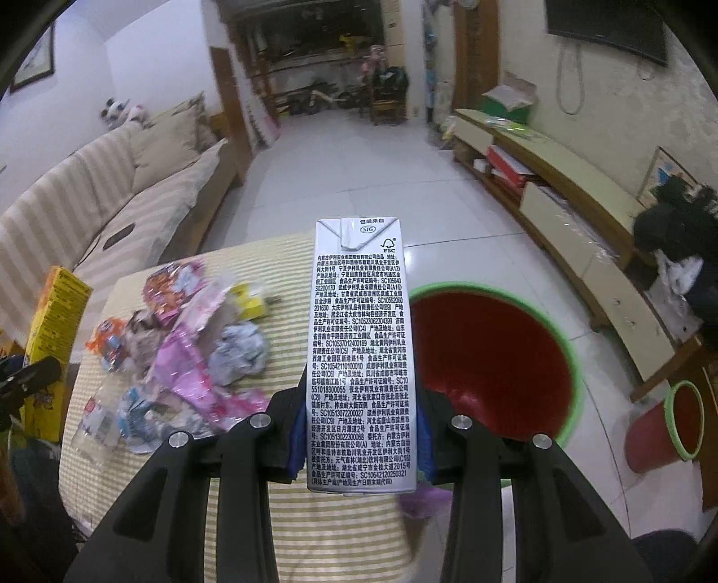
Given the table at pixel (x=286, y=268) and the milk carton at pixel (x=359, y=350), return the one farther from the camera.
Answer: the table
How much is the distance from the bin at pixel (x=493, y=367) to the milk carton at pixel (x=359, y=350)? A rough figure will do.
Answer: around 37 centimetres
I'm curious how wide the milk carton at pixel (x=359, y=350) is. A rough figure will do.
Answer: around 4 centimetres
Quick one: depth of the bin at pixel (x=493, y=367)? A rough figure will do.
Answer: around 39 centimetres
